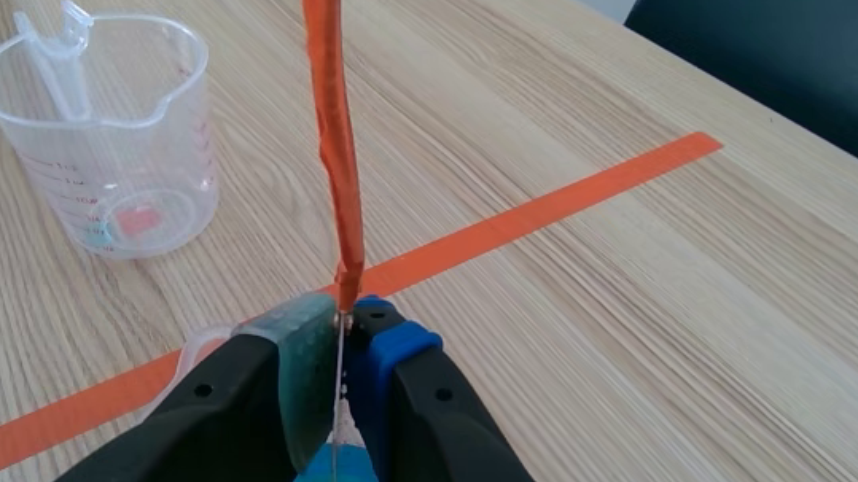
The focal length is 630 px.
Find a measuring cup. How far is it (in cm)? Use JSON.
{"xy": [99, 104], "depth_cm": 30.7}
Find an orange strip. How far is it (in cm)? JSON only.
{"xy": [15, 441], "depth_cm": 24.3}
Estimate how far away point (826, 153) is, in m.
0.38
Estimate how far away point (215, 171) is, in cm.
30.7
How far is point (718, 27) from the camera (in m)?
0.50
